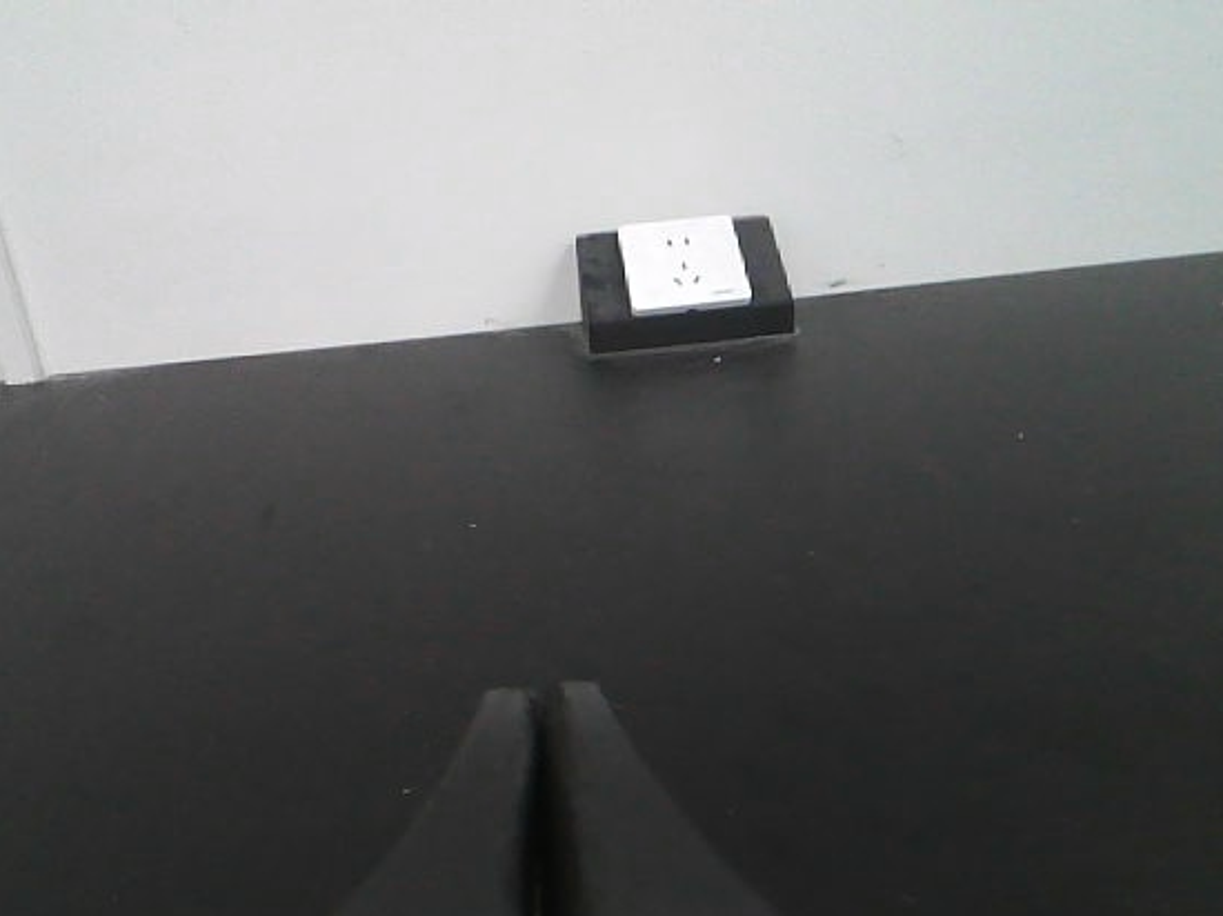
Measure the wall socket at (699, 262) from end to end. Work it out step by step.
Actual size ≈ 8.5 cm
Edges: (626, 271), (741, 258)
Size in pixels = √((741 - 626)² + (271 - 258)²) = 116 px
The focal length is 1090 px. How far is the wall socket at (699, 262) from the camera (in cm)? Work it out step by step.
Depth = focal length × actual size / size in pixels = 1090 × 8.5 / 116 = 79.9 cm
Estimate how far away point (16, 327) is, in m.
0.837
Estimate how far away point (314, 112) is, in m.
0.795
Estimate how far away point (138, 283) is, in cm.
83.9
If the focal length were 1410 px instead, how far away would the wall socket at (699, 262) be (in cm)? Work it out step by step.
Depth = focal length × actual size / size in pixels = 1410 × 8.5 / 116 = 103.3 cm
